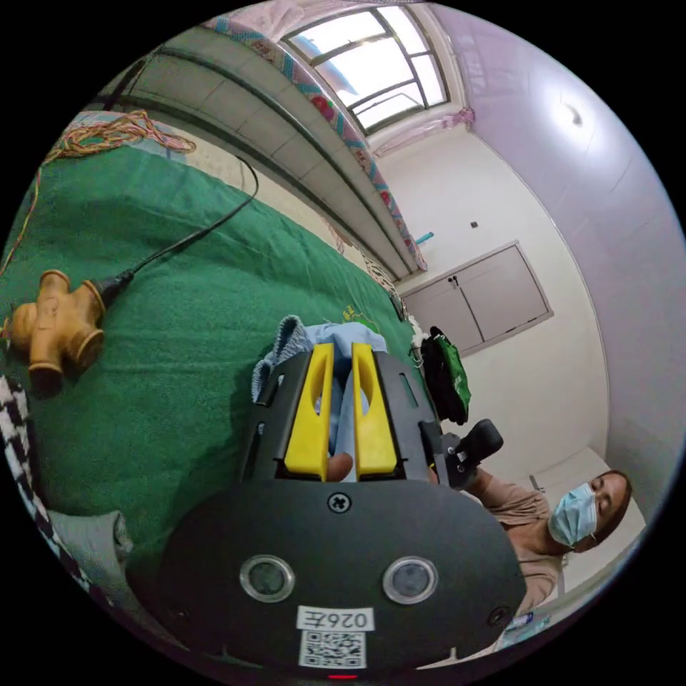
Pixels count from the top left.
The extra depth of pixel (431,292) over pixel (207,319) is 2.753 m.
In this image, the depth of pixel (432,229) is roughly 2.832 m.
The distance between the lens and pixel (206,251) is 0.253 m.
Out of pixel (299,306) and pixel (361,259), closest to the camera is pixel (299,306).
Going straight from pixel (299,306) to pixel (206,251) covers 0.222 m.
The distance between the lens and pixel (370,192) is 1.282 m.
